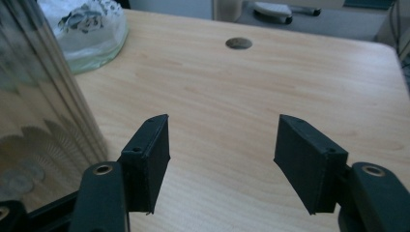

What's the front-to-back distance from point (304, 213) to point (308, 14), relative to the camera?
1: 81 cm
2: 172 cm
2: 172 cm

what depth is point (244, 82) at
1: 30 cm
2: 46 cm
1: 30 cm

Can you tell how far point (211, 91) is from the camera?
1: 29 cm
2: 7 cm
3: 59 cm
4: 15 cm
1: 29 cm

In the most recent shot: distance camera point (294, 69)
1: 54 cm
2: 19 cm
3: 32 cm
3: 32 cm

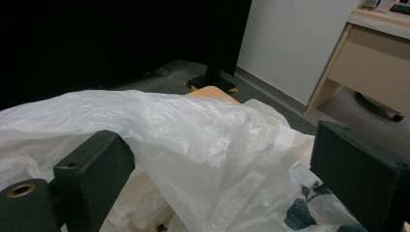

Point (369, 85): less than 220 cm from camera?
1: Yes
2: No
1: Yes

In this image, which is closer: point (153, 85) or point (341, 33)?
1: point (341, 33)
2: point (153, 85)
1: point (341, 33)

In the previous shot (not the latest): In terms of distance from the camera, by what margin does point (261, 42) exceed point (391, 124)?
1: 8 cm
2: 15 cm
2: 15 cm

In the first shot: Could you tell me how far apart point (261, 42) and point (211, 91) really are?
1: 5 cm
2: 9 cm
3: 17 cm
3: 17 cm

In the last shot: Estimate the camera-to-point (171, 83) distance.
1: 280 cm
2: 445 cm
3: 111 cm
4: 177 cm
4: 177 cm

